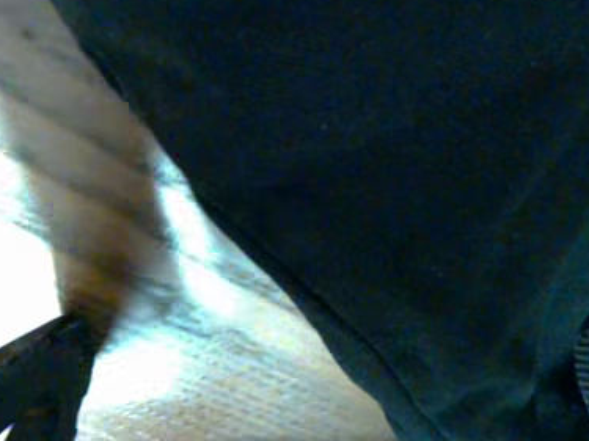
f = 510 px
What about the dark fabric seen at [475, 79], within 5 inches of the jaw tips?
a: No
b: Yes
b
